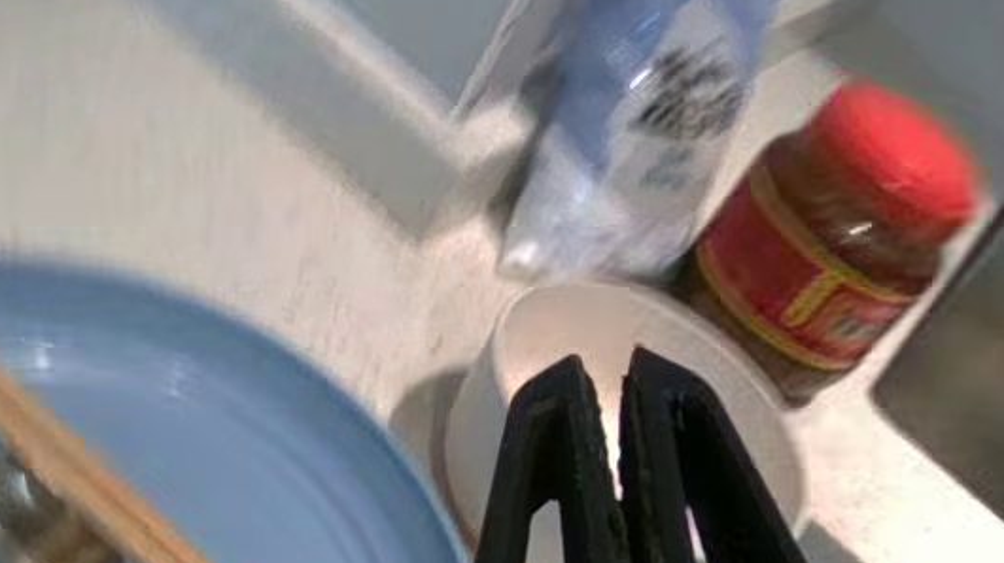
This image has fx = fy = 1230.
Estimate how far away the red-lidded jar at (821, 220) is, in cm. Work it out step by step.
Real span ≈ 8.4 cm
Endpoints: (755, 160), (914, 305)
Span in pixels = √((914 − 755)² + (305 − 160)²) = 215 px
Depth = focal length × real span / span in pixels = 1230 × 8.4 / 215 = 48.1 cm
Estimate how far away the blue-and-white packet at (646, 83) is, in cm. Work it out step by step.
Real span ≈ 8.0 cm
Endpoints: (557, 56), (745, 113)
Span in pixels = √((745 − 557)² + (113 − 56)²) = 196 px
Depth = focal length × real span / span in pixels = 1230 × 8.0 / 196 = 50.2 cm
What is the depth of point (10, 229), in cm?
37.7
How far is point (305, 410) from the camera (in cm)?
35.1
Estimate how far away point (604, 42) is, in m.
0.461
